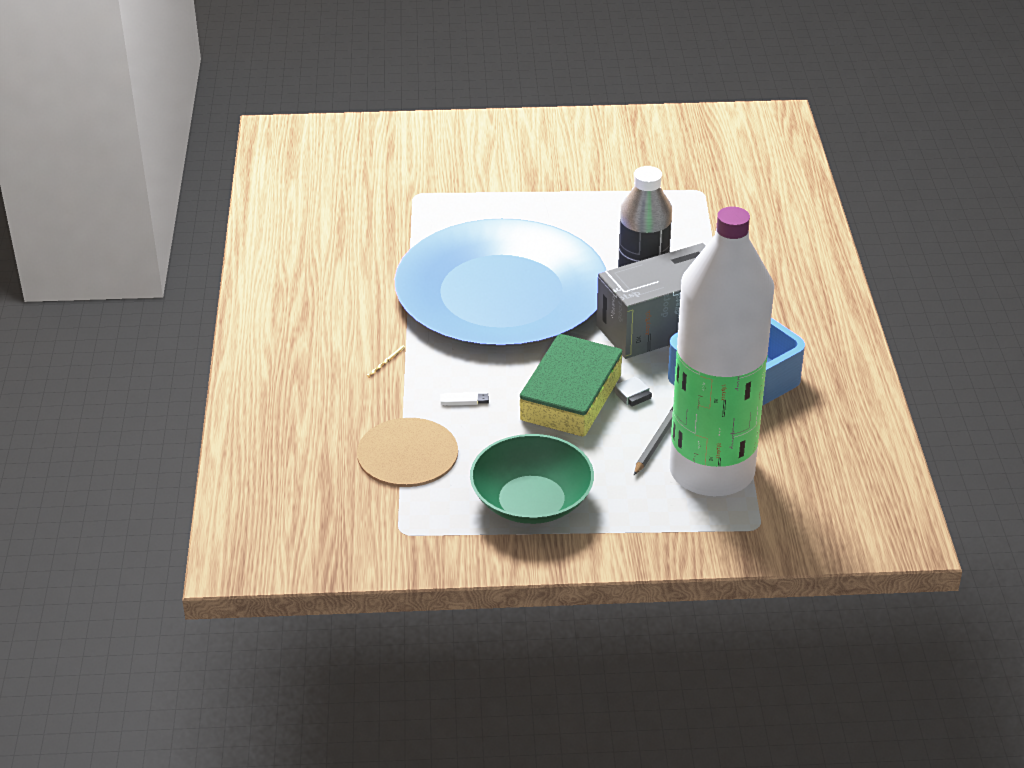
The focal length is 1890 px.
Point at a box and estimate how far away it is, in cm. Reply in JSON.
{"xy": [643, 301], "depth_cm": 203.8}
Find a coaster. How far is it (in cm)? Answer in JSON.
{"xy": [407, 452], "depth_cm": 195.3}
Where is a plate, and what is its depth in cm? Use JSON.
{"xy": [500, 281], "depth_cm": 218.4}
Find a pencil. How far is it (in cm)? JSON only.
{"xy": [654, 442], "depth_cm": 195.6}
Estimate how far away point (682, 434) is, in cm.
187.8
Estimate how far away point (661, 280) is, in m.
2.067
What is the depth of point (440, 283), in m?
2.180
